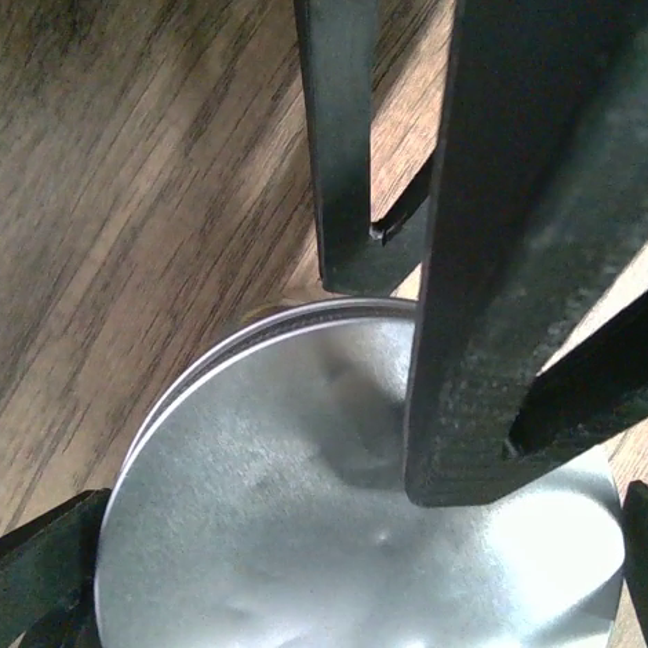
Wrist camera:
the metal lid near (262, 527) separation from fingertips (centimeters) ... 2.4
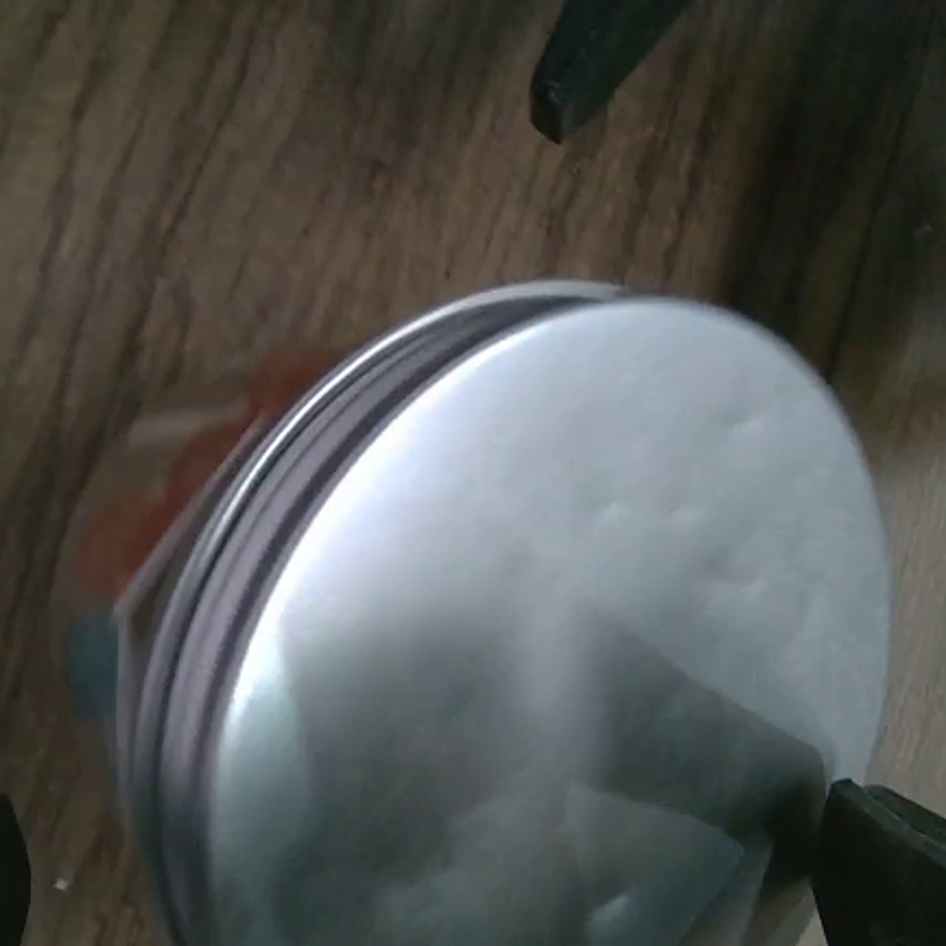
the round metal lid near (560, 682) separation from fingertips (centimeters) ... 2.8
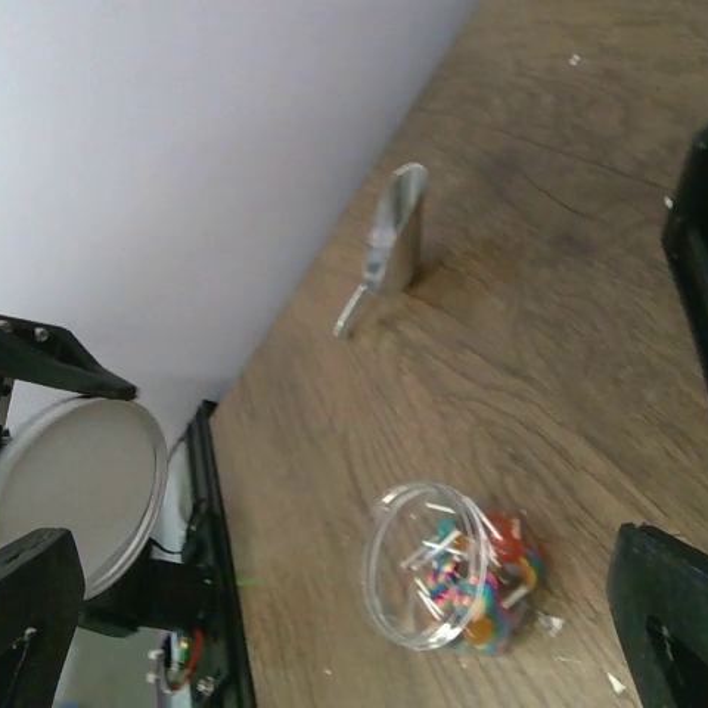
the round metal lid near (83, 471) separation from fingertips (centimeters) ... 15.9
